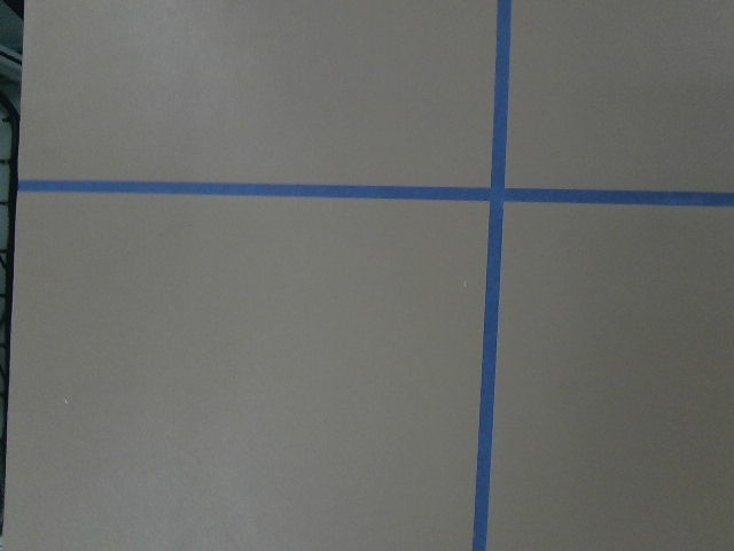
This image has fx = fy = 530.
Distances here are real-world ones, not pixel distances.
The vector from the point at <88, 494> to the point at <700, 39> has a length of 23 inches.
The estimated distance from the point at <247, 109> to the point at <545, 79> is 9 inches.
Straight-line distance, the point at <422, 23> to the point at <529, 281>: 8 inches.
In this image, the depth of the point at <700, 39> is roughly 14 inches.
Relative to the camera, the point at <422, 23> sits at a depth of 16 inches.
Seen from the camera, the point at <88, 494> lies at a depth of 17 inches.
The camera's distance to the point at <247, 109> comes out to 16 inches.
